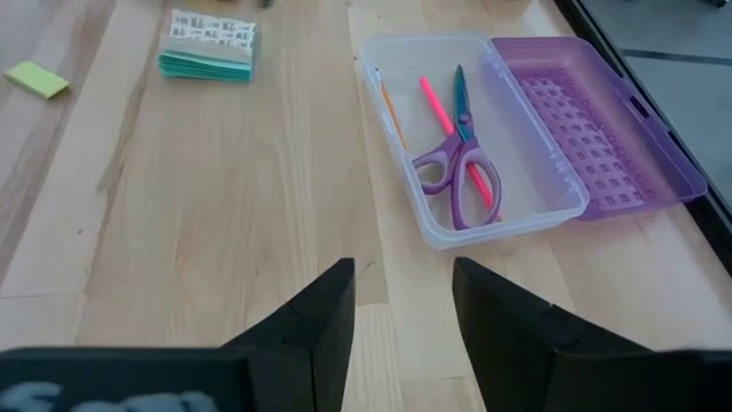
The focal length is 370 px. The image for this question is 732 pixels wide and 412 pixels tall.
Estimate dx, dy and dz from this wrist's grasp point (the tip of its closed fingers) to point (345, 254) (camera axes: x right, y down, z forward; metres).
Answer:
(-0.026, 0.014, 0.157)

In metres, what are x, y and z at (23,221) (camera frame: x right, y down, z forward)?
(-0.225, 0.008, 0.240)

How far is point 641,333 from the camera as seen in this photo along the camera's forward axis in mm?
271

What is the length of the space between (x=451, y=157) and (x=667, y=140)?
214 millimetres

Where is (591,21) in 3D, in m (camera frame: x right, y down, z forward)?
(0.281, -0.236, 0.463)

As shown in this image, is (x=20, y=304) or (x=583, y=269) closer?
(x=20, y=304)

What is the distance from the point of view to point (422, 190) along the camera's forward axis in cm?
28.5

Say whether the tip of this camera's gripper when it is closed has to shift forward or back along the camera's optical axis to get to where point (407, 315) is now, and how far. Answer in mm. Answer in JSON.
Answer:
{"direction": "forward", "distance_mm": 141}

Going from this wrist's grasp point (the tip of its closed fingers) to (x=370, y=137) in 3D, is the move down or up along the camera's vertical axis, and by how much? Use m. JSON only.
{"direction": "up", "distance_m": 0.080}

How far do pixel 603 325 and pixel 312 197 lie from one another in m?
0.235

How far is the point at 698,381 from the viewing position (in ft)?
0.117

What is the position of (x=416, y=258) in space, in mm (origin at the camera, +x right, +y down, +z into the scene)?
(36, 36, 273)

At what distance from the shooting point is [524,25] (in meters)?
0.467

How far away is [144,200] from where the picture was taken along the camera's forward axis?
26.1cm

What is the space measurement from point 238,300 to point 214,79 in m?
0.205

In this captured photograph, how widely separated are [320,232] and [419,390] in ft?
0.403

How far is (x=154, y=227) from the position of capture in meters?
0.252

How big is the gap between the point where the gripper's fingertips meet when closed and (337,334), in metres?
0.037

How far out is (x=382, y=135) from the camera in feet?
1.085

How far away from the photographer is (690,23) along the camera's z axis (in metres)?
2.387

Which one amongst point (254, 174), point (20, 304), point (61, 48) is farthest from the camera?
point (61, 48)

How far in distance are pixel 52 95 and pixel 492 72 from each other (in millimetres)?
377

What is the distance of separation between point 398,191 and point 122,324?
206 millimetres

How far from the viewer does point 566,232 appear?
0.308 meters

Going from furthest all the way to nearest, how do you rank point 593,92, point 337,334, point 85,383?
point 593,92, point 337,334, point 85,383

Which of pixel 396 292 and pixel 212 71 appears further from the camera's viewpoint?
pixel 212 71

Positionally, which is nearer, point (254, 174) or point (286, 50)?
point (254, 174)
